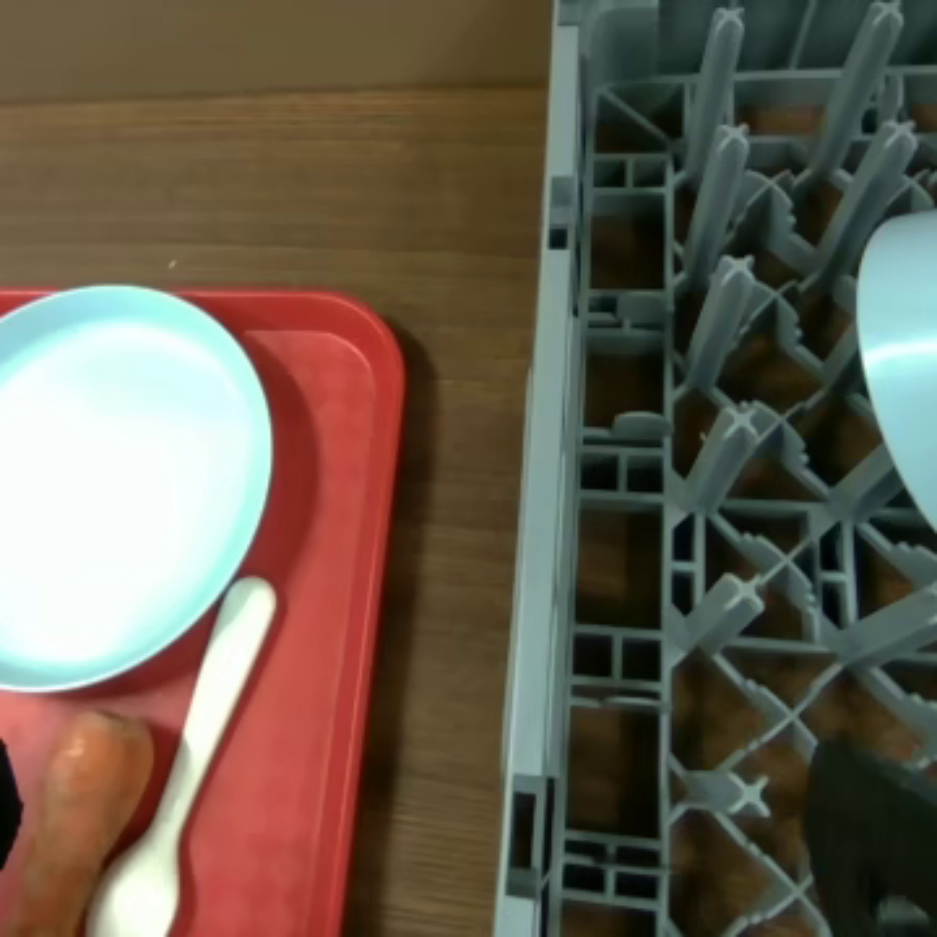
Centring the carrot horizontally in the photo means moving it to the right.
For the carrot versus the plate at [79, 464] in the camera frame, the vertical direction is down.
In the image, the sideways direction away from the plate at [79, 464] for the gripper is right.
